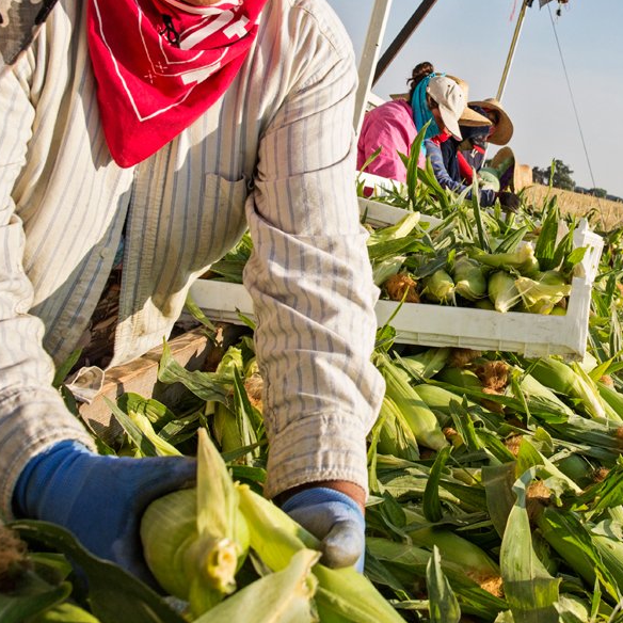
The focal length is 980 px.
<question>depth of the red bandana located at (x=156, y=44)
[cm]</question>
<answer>Approximately 94.9 cm</answer>
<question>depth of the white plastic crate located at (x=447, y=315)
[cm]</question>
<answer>Approximately 126.9 cm</answer>
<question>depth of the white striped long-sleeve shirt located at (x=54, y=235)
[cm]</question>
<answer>Approximately 97.7 cm</answer>
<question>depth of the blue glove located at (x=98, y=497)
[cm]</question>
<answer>Approximately 68.8 cm</answer>
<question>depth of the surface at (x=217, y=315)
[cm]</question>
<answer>Approximately 125.7 cm</answer>
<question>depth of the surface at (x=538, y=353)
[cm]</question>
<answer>Approximately 126.5 cm</answer>
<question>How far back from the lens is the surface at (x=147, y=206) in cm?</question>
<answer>Approximately 104.8 cm</answer>
